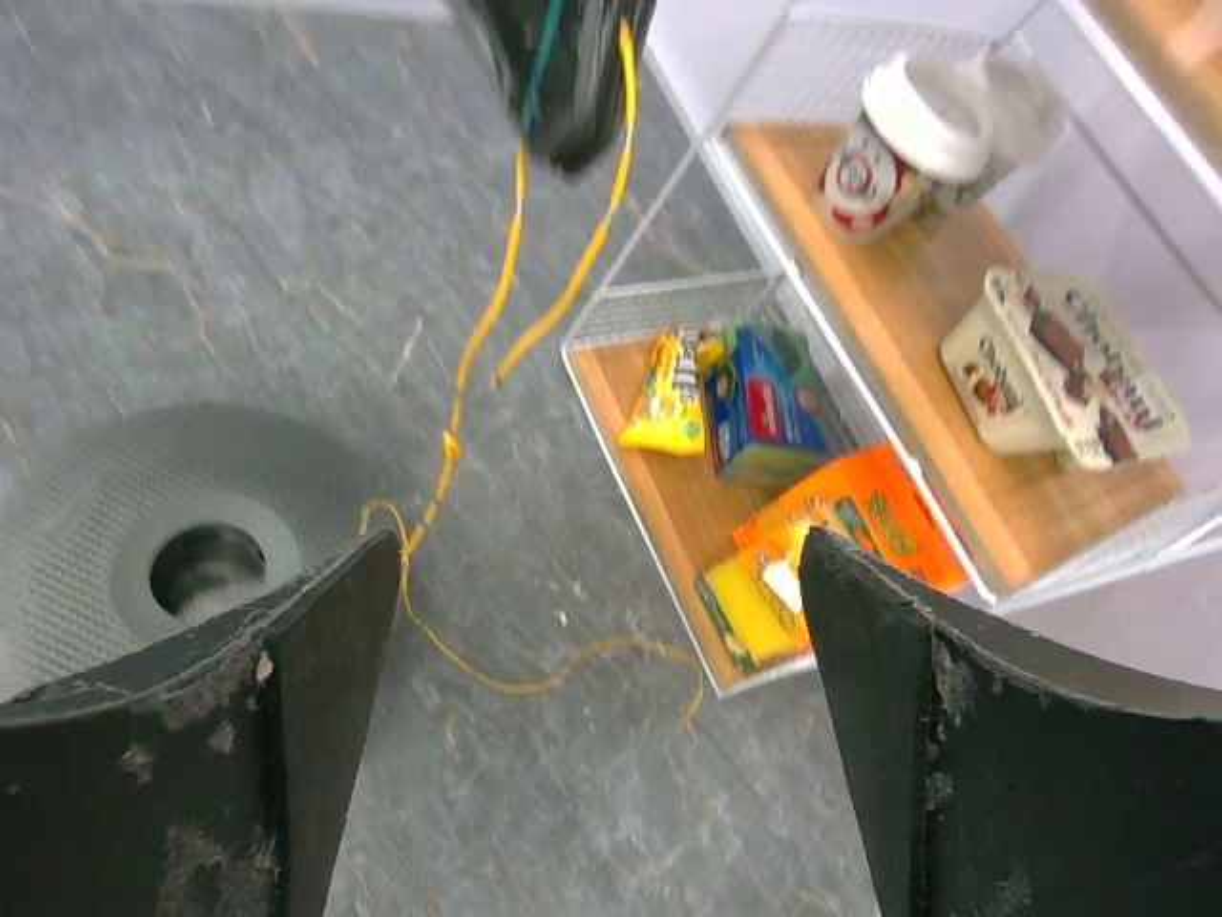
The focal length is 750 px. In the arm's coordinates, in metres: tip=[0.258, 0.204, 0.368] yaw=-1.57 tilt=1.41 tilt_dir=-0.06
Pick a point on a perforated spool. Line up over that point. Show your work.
Perforated spool: pixel (155, 476)
Going straight down, the gripper lands at: (366, 768)
Error right in the picture ≈ -0.138 m
Error up in the picture ≈ 0.132 m
Picture right, in the arm's axes = (cos(yaw), sin(yaw)) = (cos(-1.57), sin(-1.57)) = (0.001, -1.000)
Picture up, in the arm's axes = (-sin(yaw), cos(yaw)) = (1.000, 0.001)
Move = error right × picture right + error up × picture up = -0.138 × (0.001, -1.000) + 0.132 × (1.000, 0.001) = (0.132, 0.138) m
Target = tip + move = (0.258, 0.204) + (0.132, 0.138) = (0.390, 0.342) m
Length of the move = √(0.132² + 0.138²) = 0.191 m
Lined up to begin with (within 0.02 m)? 0.191 ≥ 0.02, so no
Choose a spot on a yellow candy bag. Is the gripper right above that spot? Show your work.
Yellow candy bag: pixel (669, 415)
Going straight down, the gripper lands at: (366, 768)
Error right in the picture ≈ 0.186 m
Error up in the picture ≈ 0.260 m
Picture right, in the arm's axes = (cos(yaw), sin(yaw)) = (cos(-1.57), sin(-1.57)) = (0.001, -1.000)
Picture up, in the arm's axes = (-sin(yaw), cos(yaw)) = (1.000, 0.001)
Move = error right × picture right + error up × picture up = 0.186 × (0.001, -1.000) + 0.260 × (1.000, 0.001) = (0.260, -0.186) m
Target = tip + move = (0.258, 0.204) + (0.260, -0.186) = (0.518, 0.018) m
Length of the move = √(0.260² + (-0.186)²) = 0.320 m
Lined up (within 0.02 m)? 0.320 ≥ 0.02, so no
